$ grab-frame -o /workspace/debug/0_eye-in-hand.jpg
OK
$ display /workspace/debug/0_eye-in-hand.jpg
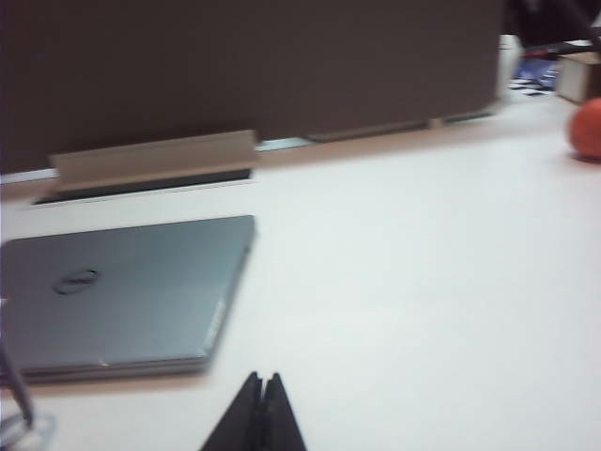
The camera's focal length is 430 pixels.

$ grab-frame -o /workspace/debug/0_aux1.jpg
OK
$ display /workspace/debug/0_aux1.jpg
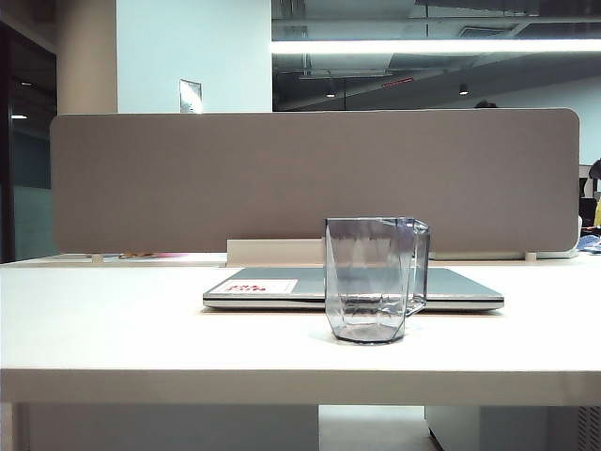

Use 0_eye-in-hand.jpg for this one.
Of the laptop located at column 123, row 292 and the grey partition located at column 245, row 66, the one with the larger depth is the grey partition.
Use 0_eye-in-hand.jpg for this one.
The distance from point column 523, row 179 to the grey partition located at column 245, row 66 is 0.455 m.
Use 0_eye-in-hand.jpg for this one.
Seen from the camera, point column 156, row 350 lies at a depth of 0.322 m.
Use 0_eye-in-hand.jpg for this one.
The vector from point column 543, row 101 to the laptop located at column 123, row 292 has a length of 0.796 m.
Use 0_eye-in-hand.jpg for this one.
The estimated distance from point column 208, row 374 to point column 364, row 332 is 0.123 m.
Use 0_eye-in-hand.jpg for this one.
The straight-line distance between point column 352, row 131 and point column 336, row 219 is 0.306 m.
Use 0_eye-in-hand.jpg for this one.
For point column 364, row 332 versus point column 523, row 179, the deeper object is point column 523, row 179.
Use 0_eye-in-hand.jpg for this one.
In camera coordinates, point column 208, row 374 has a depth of 0.318 m.
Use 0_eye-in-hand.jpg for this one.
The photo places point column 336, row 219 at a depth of 0.510 m.
